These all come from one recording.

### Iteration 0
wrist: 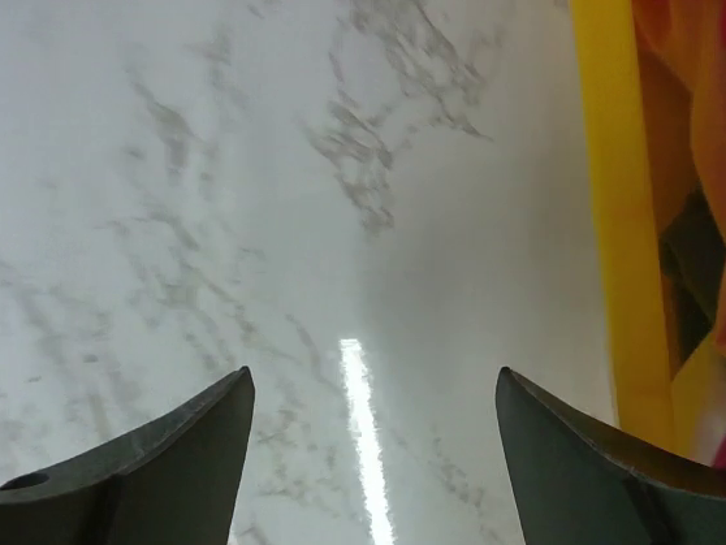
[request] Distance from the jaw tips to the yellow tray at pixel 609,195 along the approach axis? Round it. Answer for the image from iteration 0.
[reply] 6 centimeters
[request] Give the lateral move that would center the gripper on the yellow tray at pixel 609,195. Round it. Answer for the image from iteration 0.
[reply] Right: 8 centimeters

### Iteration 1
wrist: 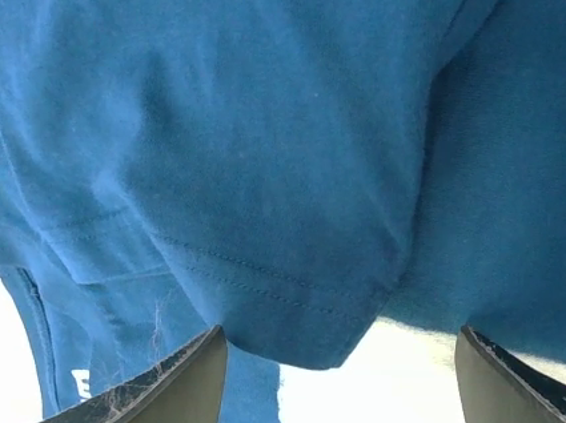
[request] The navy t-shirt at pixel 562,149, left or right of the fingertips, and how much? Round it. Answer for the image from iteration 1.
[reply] Right: 5 centimeters
